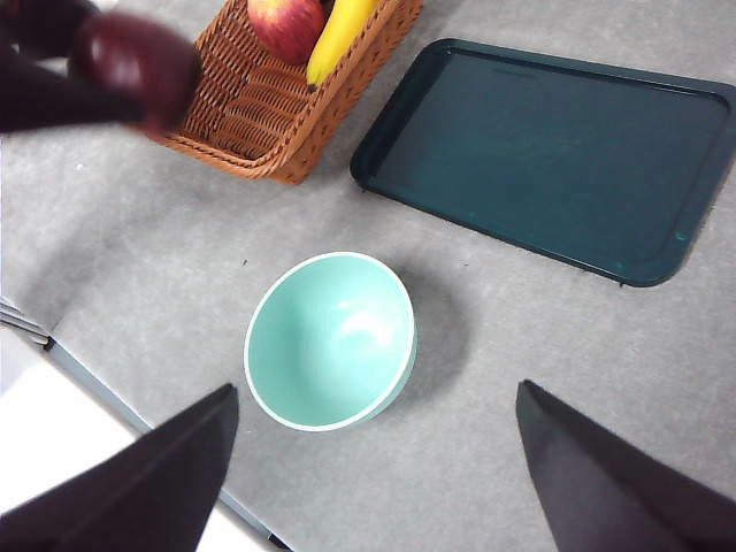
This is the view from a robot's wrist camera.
Locate the basket with one point. Format: JSON
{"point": [276, 114]}
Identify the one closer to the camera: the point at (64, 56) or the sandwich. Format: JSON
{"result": null}
Taking the point at (656, 484) as the closer one, how much farther is the point at (554, 319)? In cm, please. Format: JSON
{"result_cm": 26.4}
Estimate how far from the lens the dark flat tray at pixel (545, 156) is. In cm, please. Format: JSON
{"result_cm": 39.1}
How far apart are the bowl at pixel (332, 342) and the point at (29, 401) in real space, point to point? In cm, please. Format: JSON
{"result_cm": 30.9}
